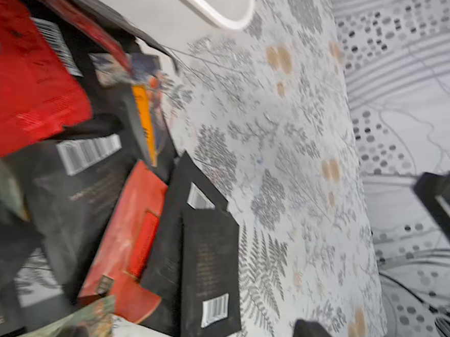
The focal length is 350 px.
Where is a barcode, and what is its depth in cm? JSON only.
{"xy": [85, 152], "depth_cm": 18.2}
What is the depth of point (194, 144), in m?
0.283
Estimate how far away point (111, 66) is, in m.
0.207
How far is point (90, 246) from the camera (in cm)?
18.6
